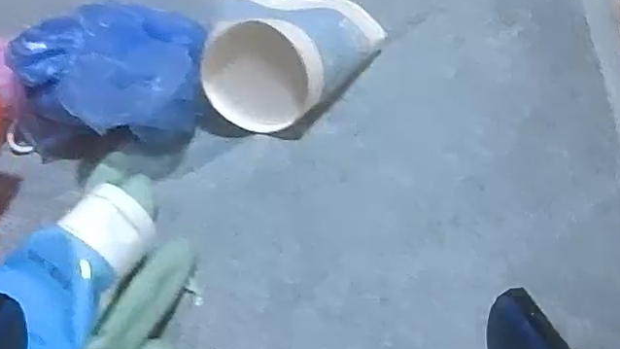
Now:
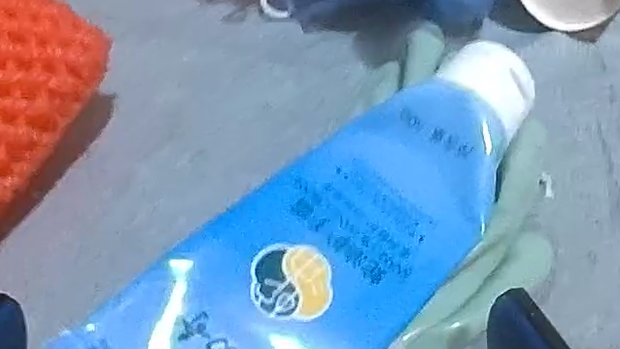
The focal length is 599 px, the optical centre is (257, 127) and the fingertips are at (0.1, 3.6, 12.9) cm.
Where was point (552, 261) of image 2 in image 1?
out of view
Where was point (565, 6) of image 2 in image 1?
[262, 109]
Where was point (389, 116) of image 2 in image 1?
[23, 255]
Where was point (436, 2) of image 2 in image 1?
[132, 130]
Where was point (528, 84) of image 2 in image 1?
[139, 218]
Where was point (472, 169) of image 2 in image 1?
[74, 299]
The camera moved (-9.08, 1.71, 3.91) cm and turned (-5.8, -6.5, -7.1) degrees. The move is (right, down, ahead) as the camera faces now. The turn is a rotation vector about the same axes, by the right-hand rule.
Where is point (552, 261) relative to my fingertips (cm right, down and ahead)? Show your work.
Same point in image 1: out of view, so can't triangulate
Depth ~ 14.5 cm
Right of the camera ~ 8.0 cm
Down from the camera ~ 3.6 cm
Offset = (right, down, depth) - fingertips = (8.0, 3.6, 14.5) - (0.1, 3.6, 12.9) = (7.9, 0.0, 1.6) cm
Between the fingers? no
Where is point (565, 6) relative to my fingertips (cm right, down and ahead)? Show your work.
Same point in image 1: (262, 109)
Lens distortion: too large to triangulate
Depth ~ 21.6 cm
Right of the camera ~ 12.5 cm
Down from the camera ~ -4.9 cm
Offset = (right, down, depth) - fingertips = (12.5, -4.9, 21.6) - (0.1, 3.6, 12.9) = (12.4, -8.5, 8.7) cm
Between the fingers? no
